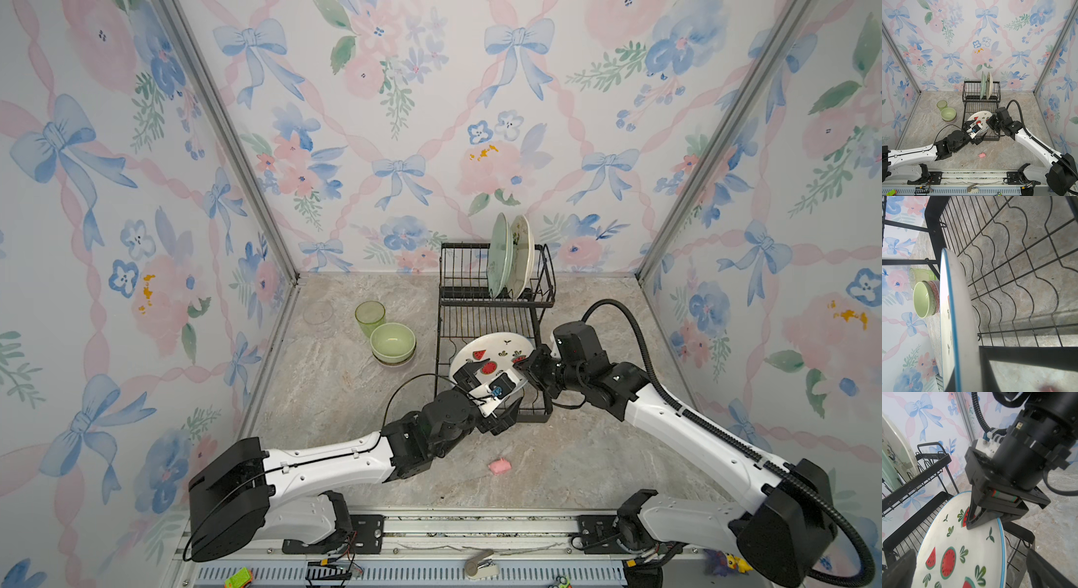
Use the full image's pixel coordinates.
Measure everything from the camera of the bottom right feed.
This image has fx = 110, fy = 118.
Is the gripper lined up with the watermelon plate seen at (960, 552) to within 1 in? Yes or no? No
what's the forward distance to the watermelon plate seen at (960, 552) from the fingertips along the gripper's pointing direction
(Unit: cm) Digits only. 5.2
